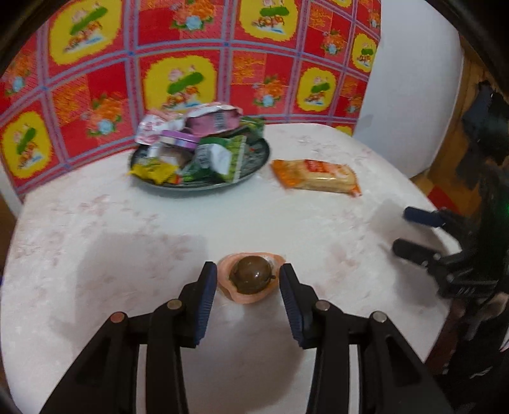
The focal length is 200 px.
If the photo is cropped starting at the upper edge, would the round brown sweet be removed before the orange wafer pack?
A) yes
B) no
-> B
First claim: the round brown sweet is closer to the camera than the orange wafer pack. Second claim: the orange wafer pack is closer to the camera than the round brown sweet. Which should be rejected, the first claim or the second claim?
A) the first claim
B) the second claim
-> B
To get the orange wafer pack sharp after focusing on the round brown sweet, would the focus have to move closer in?
A) yes
B) no
-> B
Suppose the picture is drawn on a screen starting at its top row. Which shows up first, the orange wafer pack or the round brown sweet?
A) the round brown sweet
B) the orange wafer pack
-> B
